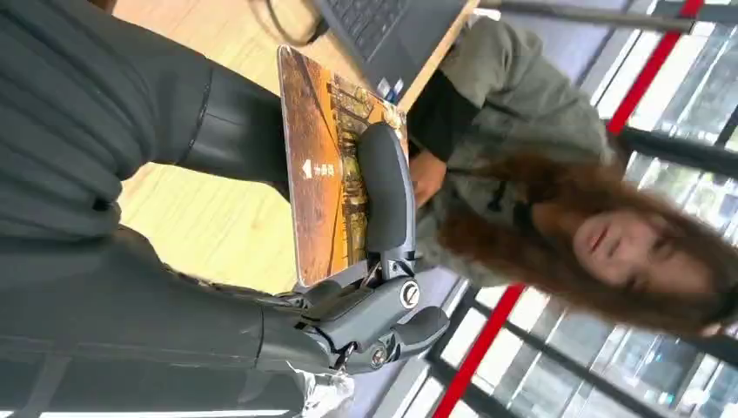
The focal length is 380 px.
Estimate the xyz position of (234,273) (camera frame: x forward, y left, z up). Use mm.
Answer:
(524, 188, -86)

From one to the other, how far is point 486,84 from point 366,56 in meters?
0.254

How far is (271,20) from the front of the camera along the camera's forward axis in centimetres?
41.6

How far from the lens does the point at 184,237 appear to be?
0.444 m

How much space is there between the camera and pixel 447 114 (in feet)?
2.257

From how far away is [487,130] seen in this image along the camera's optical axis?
72.4 centimetres

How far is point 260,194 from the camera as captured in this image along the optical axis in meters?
0.502

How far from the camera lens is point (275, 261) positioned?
0.577 meters

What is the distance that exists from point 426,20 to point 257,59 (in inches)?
11.91

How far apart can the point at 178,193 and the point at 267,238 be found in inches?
6.08

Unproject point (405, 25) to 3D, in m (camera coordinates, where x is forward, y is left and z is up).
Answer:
(0.557, -0.054, 0.278)

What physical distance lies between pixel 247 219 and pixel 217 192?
0.210ft

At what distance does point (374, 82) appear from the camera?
554mm

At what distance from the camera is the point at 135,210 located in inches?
15.30

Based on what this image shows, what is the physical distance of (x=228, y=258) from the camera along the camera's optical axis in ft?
1.654

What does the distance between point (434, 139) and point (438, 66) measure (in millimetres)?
130

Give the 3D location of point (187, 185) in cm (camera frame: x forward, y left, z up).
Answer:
(42.1, 20.4, 3.0)
